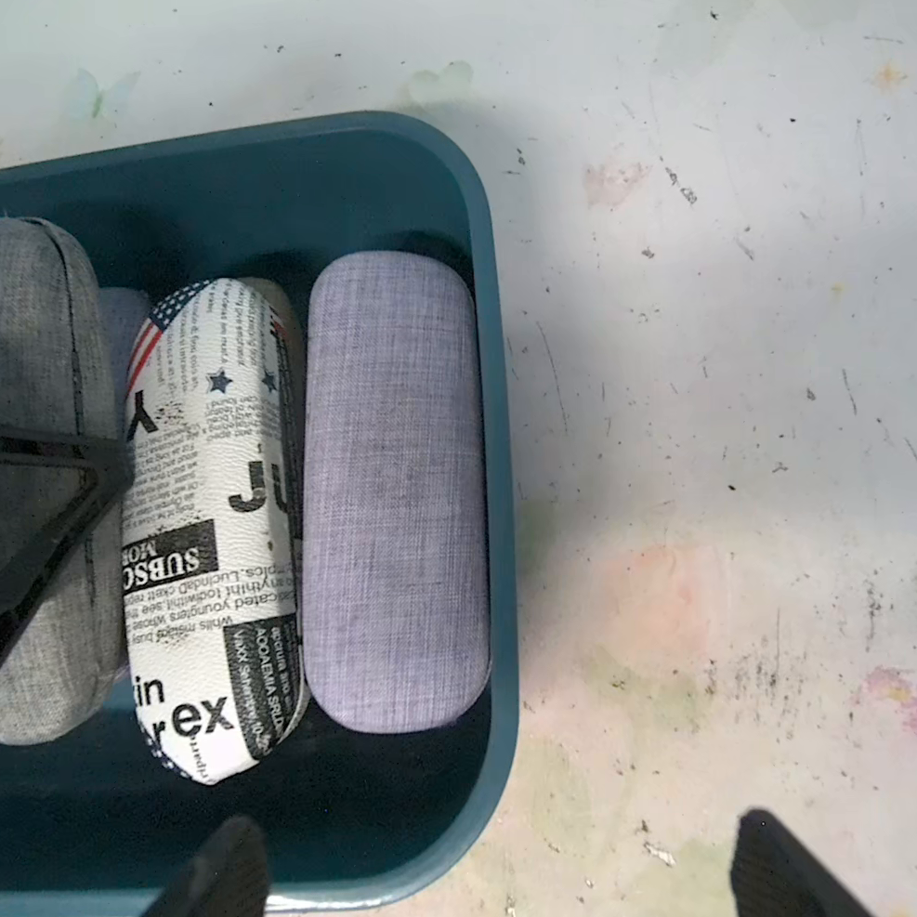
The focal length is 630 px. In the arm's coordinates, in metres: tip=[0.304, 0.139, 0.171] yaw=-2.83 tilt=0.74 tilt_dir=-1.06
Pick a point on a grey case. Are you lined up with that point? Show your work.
Grey case: at (9, 368)
Going straight down, the gripper lands at: (551, 726)
Offset right in the image ≈ -0.170 m
Offset up in the image ≈ 0.108 m
Image right, in the arm's axes = (cos(yaw), sin(yaw)) = (cos(-2.83), sin(-2.83)) = (-0.952, -0.307)
Image up, in the arm's axes = (-sin(yaw), cos(yaw)) = (0.307, -0.952)
Move = offset right · image right + offset up · image up = -0.170 · (-0.952, -0.307) + 0.108 · (0.307, -0.952) = (0.195, -0.051) m
New position = tip + move = (0.304, 0.139) + (0.195, -0.051) = (0.499, 0.088) m
Length of the move = √(0.195² + (-0.051)²) = 0.202 m
Lined up (within 0.02 m)? 0.202 ≥ 0.02, so no
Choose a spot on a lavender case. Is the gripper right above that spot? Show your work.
Lavender case: at (399, 504)
Going straight down, the gripper lands at: (551, 726)
Offset right in the image ≈ -0.043 m
Offset up in the image ≈ 0.069 m
Image right, in the arm's axes = (cos(yaw), sin(yaw)) = (cos(-2.83), sin(-2.83)) = (-0.952, -0.307)
Image up, in the arm's axes = (-sin(yaw), cos(yaw)) = (0.307, -0.952)
Move = offset right · image right + offset up · image up = -0.043 · (-0.952, -0.307) + 0.069 · (0.307, -0.952) = (0.062, -0.052) m
New position = tip + move = (0.304, 0.139) + (0.062, -0.052) = (0.366, 0.087) m
Length of the move = √(0.062² + (-0.052)²) = 0.081 m
Lined up (within 0.02 m)? 0.081 ≥ 0.02, so no
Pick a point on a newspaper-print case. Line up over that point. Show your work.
Newspaper-print case: at (216, 524)
Going straight down, the gripper lands at: (551, 726)
Offset right in the image ≈ -0.104 m
Offset up in the image ≈ 0.063 m
Image right, in the arm's axes = (cos(yaw), sin(yaw)) = (cos(-2.83), sin(-2.83)) = (-0.952, -0.307)
Image up, in the arm's axes = (-sin(yaw), cos(yaw)) = (0.307, -0.952)
Move = offset right · image right + offset up · image up = -0.104 · (-0.952, -0.307) + 0.063 · (0.307, -0.952) = (0.118, -0.028) m
New position = tip + move = (0.304, 0.139) + (0.118, -0.028) = (0.422, 0.111) m
Length of the move = √(0.118² + (-0.028)²) = 0.121 m
Lined up before moving (within 0.02 m)? 0.121 ≥ 0.02, so no
